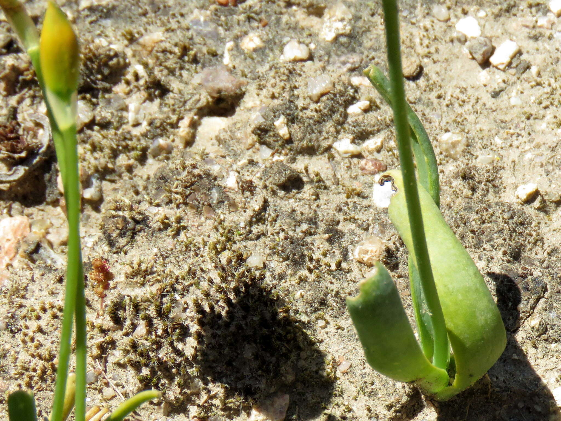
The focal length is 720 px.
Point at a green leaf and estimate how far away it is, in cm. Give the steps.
Location: (454, 289)
Opposite edges: (395, 170), (486, 370)
Size in the image = √((486 − 395)² + (370 − 170)²) = 220 px
Real size ≈ 5.4 cm
Depth = focal length × real size / size in the image = 720 × 5.4 / 220 = 17.7 cm
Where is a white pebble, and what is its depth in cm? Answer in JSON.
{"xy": [368, 251], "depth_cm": 22.4}
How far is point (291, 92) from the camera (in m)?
0.25
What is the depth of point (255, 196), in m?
0.24
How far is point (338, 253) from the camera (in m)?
0.23
